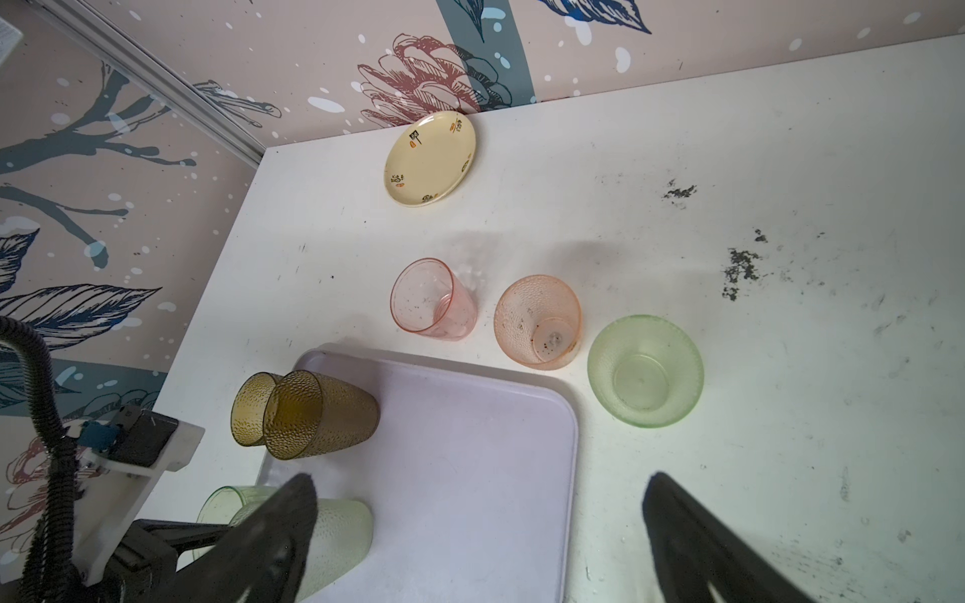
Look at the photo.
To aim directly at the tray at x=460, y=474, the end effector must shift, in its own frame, down.
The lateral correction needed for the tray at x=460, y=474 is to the left.
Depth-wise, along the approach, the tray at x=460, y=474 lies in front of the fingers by 16.8 centimeters.
